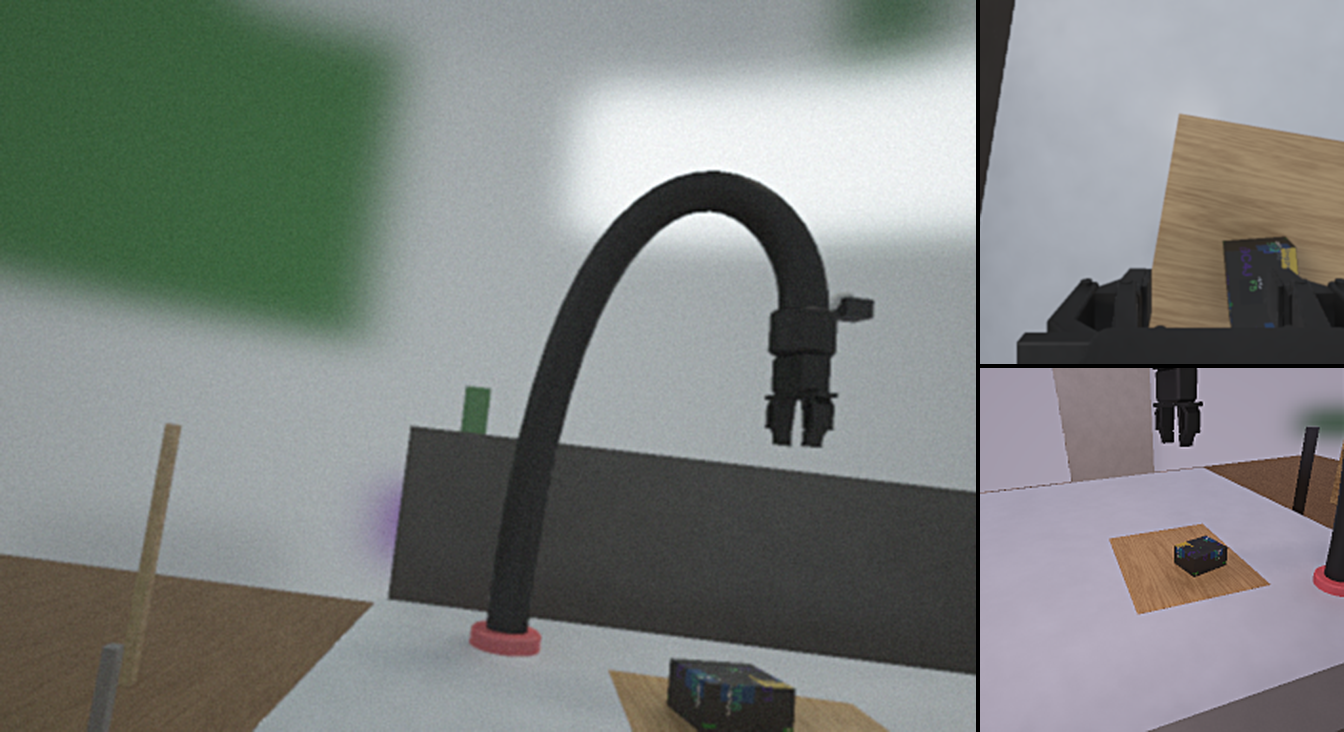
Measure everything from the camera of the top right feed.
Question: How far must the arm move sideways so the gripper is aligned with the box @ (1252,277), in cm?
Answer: I'd say 6.2 centimetres to the right.

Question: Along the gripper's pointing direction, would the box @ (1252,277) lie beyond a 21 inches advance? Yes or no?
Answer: No.

